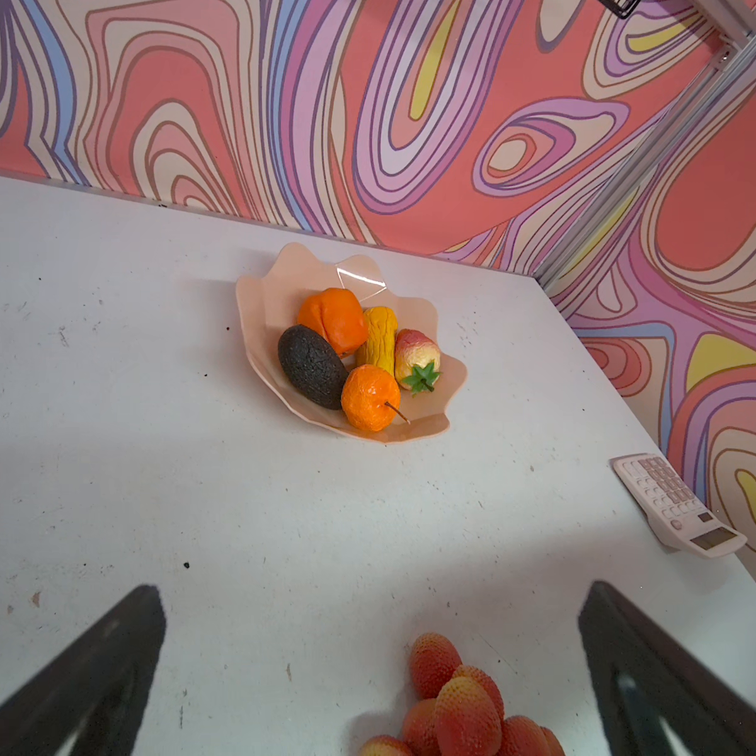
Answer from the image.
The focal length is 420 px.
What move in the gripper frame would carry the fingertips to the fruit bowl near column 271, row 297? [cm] 9.4 centimetres to the left, 4.7 centimetres down, 37.2 centimetres forward
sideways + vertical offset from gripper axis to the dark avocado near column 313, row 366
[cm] 4.3 centimetres to the left, 8.2 centimetres down
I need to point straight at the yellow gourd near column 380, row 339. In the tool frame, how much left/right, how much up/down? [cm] 2.2 centimetres to the right, 8.9 centimetres down
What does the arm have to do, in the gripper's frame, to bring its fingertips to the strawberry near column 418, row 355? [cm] 6.0 centimetres to the right, 9.5 centimetres down, 33.7 centimetres forward
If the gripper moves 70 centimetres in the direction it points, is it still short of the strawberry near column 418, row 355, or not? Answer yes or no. no
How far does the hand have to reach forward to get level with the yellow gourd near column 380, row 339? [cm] about 36.3 centimetres
